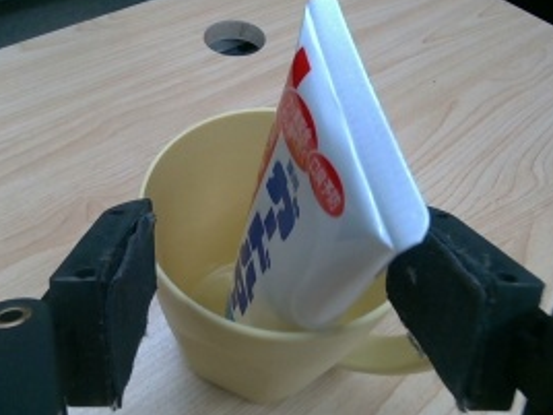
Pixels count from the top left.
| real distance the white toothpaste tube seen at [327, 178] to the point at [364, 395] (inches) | 6.2 |
